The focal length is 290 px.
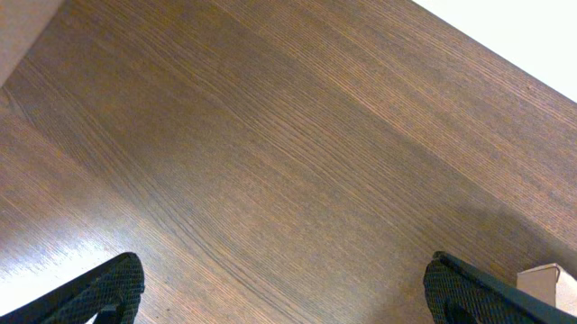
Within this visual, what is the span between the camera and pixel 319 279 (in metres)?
0.357

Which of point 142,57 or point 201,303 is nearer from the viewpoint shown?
point 201,303

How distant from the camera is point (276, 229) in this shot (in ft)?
1.195

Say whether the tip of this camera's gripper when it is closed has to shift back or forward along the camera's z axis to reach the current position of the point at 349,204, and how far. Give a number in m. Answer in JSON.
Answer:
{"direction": "forward", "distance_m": 0.266}

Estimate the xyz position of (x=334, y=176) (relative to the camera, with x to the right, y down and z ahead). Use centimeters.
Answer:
(5.5, 1.7, 36.5)

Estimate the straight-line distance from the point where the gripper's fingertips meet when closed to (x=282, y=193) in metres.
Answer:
0.272

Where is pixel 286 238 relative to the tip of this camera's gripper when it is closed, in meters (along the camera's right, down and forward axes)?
(-0.004, 0.059, 0.267)

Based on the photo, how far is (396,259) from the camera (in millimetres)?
353

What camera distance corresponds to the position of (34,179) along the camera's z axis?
389 mm

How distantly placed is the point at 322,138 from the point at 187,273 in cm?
24.1

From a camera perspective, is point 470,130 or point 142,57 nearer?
point 470,130

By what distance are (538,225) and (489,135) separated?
0.396 ft

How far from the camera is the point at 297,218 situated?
0.364 m

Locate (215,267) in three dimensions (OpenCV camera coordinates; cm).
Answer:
(-9.3, 13.1, 36.5)

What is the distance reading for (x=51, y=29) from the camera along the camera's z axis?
403 millimetres

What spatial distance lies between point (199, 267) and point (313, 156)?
200 millimetres

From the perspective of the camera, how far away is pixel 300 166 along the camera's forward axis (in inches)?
14.50

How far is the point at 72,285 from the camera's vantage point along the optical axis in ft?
0.227

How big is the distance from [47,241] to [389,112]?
18.73 inches

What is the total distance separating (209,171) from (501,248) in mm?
369

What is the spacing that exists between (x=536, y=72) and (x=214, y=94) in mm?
405

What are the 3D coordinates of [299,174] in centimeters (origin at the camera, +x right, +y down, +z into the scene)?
(1.2, 1.3, 36.7)

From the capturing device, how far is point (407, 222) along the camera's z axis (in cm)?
35.5

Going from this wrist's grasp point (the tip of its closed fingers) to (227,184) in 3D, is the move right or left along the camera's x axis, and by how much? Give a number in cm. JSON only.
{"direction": "left", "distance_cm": 7.8}
